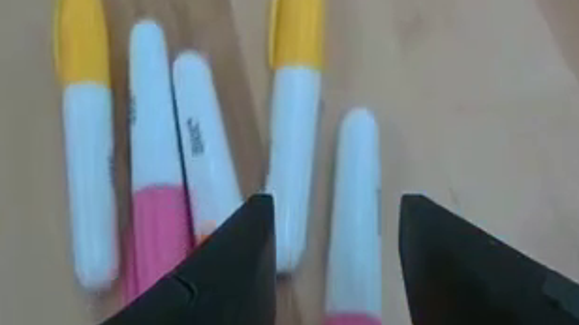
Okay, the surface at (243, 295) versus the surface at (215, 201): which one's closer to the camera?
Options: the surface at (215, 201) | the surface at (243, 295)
the surface at (243, 295)
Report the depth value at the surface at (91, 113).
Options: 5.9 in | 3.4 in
5.9 in
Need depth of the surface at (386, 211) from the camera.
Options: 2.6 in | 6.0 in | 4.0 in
6.0 in
